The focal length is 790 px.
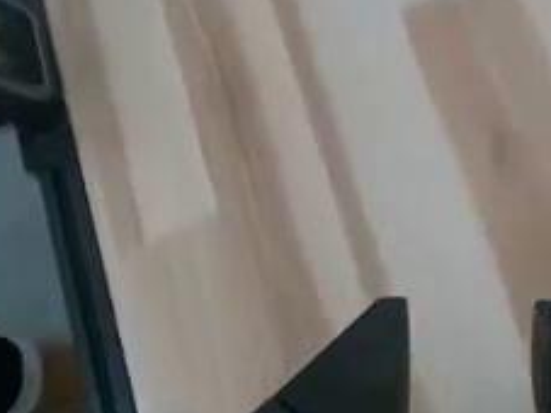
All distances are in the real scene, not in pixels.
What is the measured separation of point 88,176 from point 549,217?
18.7 centimetres

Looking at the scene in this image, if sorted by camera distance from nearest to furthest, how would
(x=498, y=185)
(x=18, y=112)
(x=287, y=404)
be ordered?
(x=287, y=404)
(x=498, y=185)
(x=18, y=112)

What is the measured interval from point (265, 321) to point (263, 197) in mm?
44

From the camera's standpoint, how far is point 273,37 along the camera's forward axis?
0.977 ft

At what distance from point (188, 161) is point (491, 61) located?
4.79 inches

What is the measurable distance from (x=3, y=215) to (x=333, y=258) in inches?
50.92

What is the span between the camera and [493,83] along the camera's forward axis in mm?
250

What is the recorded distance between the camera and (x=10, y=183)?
4.847 ft

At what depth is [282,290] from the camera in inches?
10.97

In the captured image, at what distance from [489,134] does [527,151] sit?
1.4cm

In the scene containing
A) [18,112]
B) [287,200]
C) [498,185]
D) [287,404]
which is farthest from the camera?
[18,112]

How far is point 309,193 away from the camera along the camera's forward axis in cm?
27.9

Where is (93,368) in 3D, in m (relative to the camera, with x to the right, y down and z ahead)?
(-0.068, 0.061, 0.315)

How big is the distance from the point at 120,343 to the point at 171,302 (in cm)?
2.7

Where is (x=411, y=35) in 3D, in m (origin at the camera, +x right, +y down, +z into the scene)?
(0.047, -0.059, 0.268)

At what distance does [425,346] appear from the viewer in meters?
0.248

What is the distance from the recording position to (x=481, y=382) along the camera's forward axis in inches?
9.34

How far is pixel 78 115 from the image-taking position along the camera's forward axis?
0.342m

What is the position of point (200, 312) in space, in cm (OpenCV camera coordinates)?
(-2.6, 3.8, 29.5)

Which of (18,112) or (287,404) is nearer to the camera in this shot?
(287,404)

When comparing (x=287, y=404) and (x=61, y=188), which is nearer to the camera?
(x=287, y=404)

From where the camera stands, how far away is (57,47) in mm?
352

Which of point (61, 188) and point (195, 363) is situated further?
point (61, 188)
